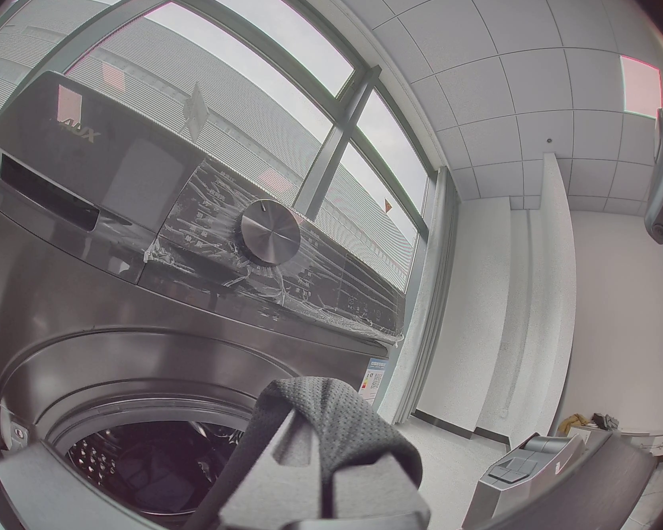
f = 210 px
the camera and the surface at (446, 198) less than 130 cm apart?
No.

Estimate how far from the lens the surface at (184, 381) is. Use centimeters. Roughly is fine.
14 cm.

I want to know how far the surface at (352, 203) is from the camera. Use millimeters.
1387 mm.

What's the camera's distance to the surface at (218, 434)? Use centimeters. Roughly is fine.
39 cm.

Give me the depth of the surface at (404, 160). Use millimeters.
1940 mm.

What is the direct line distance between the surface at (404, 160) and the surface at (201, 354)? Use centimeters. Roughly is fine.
230 cm.

